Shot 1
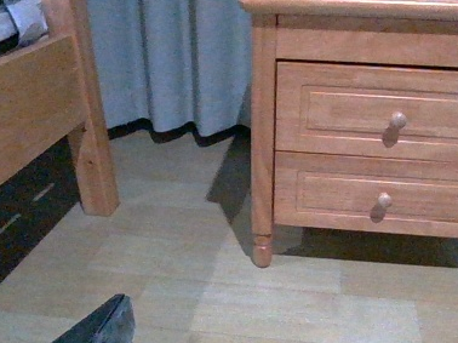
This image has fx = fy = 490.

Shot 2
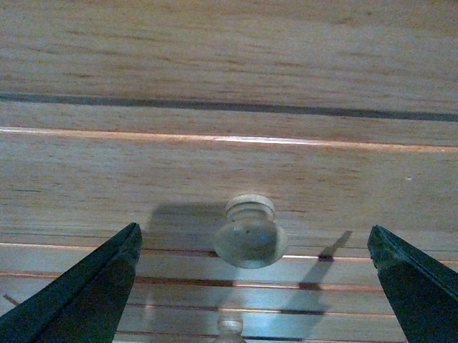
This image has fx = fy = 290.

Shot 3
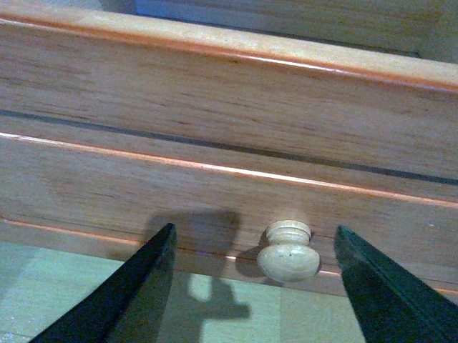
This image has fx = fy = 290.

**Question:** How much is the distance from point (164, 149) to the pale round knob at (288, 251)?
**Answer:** Just about 5.6 cm.

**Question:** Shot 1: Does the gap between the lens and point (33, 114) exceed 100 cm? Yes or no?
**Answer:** No

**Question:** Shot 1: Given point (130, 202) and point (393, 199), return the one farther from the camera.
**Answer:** I think point (130, 202).

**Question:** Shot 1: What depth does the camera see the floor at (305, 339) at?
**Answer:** It's about 74.1 cm away.

